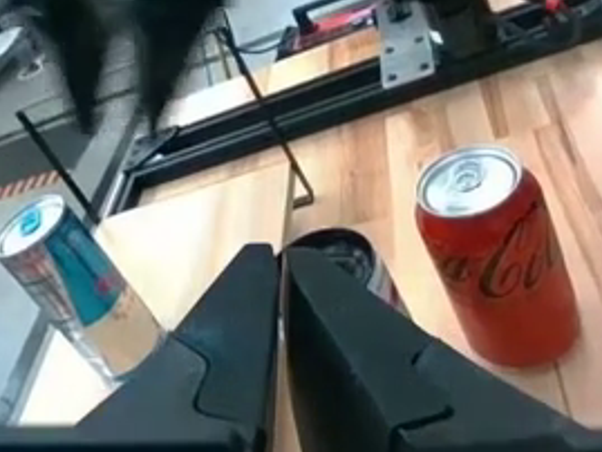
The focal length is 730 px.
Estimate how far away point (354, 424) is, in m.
0.069
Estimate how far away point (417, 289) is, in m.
0.496
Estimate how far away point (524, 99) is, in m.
0.604
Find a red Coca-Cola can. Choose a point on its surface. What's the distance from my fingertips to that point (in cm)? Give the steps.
Where the fingertips would meet: at (279, 276), depth: about 11.0 cm
Red Coca-Cola can: at (482, 211), depth: about 35.4 cm
Forward = object depth - fingertip depth = 35.4 - 11.0 = 24.4 cm
Right of the fingertips: about 12.2 cm
Down from the fingertips: about 1.1 cm
Straight-line distance = sqrt(forward^2 + right^2 + down^2) = sqrt(24.4^2 + 12.2^2 + 1.1^2) = 27.3 cm
